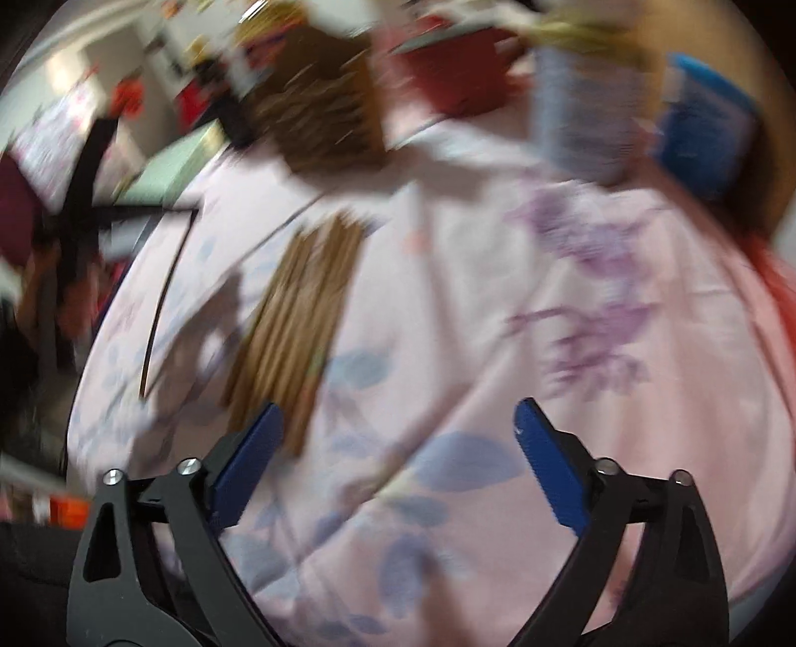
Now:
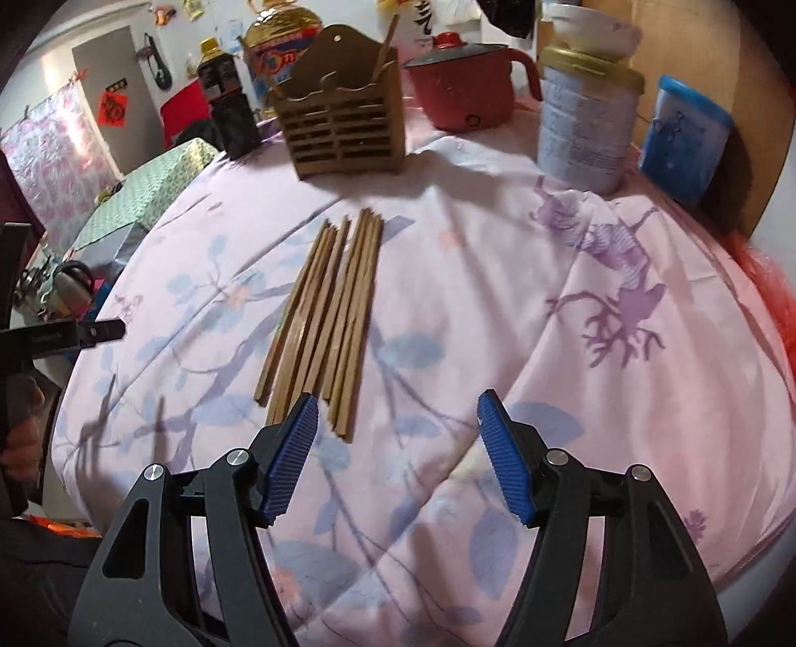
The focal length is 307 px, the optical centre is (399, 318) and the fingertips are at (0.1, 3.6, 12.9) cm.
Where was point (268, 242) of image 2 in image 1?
[249, 246]
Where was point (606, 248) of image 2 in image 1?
[595, 252]
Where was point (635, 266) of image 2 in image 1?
[625, 276]
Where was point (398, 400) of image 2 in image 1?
[333, 419]
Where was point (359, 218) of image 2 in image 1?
[332, 221]
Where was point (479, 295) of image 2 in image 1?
[435, 308]
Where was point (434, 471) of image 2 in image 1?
[357, 490]
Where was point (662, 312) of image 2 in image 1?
[652, 334]
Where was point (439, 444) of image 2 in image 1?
[365, 466]
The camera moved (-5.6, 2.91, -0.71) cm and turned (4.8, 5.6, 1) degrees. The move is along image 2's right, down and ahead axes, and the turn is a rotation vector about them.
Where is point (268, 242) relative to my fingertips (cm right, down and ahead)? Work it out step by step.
Match in image 1: (249, 246)
Lens distortion: too large to triangulate
Depth by eye ≈ 29.5 cm
Right of the camera ≈ -13.7 cm
Down from the camera ≈ -8.0 cm
From the fingertips = (right, down, depth) − fingertips = (-13.7, -8.0, 29.5) − (0.1, 3.6, 12.9) = (-13.8, -11.6, 16.6) cm
Between the fingers? no
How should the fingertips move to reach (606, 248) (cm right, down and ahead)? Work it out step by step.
Match in image 1: (595, 252)
Lens distortion: too large to triangulate
Depth by eye ≈ 24.3 cm
Right of the camera ≈ 20.2 cm
Down from the camera ≈ -6.9 cm
From the fingertips = (right, down, depth) − fingertips = (20.2, -6.9, 24.3) − (0.1, 3.6, 12.9) = (20.1, -10.5, 11.4) cm
Between the fingers? no
